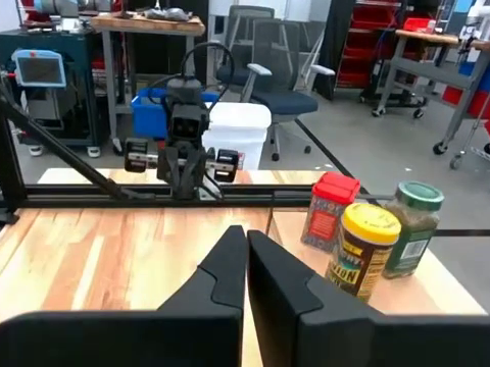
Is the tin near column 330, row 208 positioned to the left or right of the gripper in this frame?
Right.
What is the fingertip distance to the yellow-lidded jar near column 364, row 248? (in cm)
21.7 centimetres.
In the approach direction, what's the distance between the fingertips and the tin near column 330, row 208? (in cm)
25.7 centimetres.
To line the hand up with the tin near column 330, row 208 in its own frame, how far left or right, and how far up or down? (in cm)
Right 12.4 centimetres, down 10.4 centimetres.
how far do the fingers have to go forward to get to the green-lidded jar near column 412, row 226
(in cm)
21.2 centimetres.
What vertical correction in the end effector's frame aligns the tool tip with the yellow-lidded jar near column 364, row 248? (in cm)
Down 9.6 centimetres.
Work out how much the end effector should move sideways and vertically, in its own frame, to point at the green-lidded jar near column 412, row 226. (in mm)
Right 197 millimetres, down 105 millimetres.
